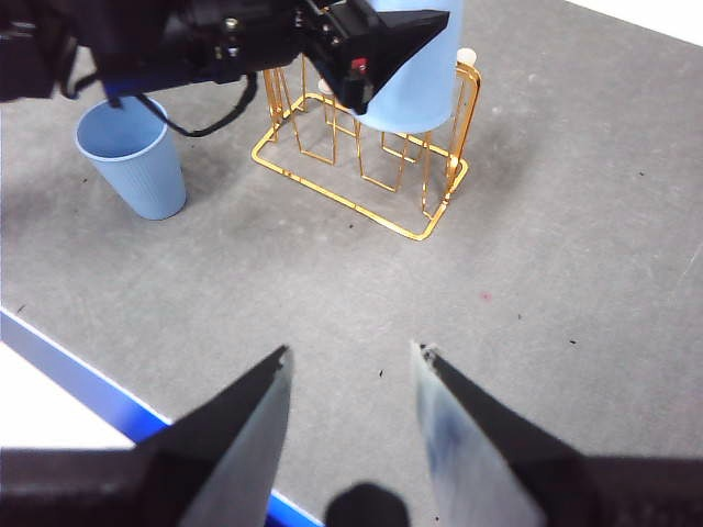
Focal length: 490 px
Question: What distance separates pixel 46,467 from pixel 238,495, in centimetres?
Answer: ~4 cm

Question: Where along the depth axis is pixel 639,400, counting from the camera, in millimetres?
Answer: ~439 mm

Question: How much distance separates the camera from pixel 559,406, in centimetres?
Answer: ~44 cm

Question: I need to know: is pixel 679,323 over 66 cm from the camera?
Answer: No

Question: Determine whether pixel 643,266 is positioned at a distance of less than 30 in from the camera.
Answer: Yes

